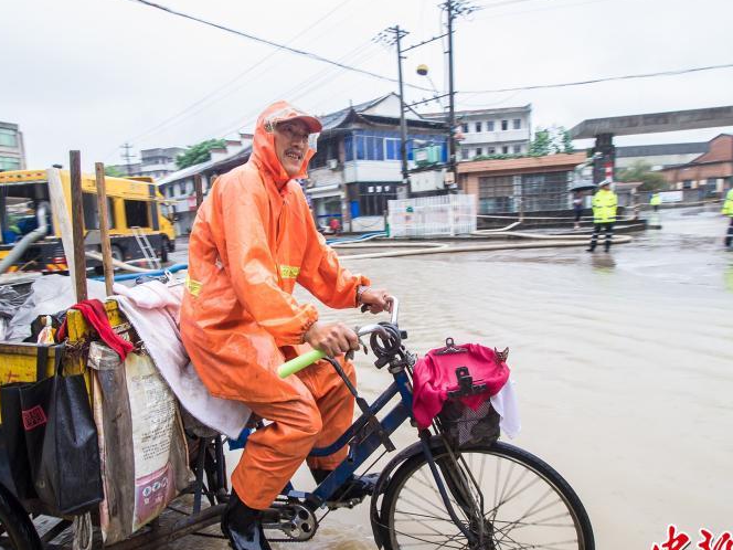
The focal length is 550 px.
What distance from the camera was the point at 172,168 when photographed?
73.1m

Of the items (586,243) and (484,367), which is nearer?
(484,367)

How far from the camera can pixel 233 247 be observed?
1.93 meters

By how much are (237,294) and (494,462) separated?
3.99 ft

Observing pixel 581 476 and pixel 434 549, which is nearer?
pixel 434 549

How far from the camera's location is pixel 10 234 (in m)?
13.0

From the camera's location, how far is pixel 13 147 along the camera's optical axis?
37600 mm

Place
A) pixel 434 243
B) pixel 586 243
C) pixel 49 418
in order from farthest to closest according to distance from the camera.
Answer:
1. pixel 434 243
2. pixel 586 243
3. pixel 49 418

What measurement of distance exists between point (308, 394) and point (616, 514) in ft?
5.43

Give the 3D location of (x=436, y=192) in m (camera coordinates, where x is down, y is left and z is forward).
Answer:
(-3.97, -3.34, 27.13)

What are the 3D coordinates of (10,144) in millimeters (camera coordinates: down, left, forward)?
(-9144, 24872, 37137)

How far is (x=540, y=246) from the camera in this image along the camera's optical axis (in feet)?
52.4

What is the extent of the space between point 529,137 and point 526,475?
61836mm

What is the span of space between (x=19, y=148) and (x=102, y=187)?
43468 mm

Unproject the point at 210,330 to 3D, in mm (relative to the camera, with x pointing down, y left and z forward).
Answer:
(208, 584, 2027)

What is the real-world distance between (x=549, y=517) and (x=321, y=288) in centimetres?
135

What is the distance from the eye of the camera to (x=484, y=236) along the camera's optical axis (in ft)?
65.2

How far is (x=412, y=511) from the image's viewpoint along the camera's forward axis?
7.89 ft

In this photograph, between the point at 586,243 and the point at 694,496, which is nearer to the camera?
the point at 694,496

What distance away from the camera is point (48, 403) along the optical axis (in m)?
1.84

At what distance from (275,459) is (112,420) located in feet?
1.96

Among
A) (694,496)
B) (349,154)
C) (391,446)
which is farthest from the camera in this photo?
(349,154)

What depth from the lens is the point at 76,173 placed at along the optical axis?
2242mm
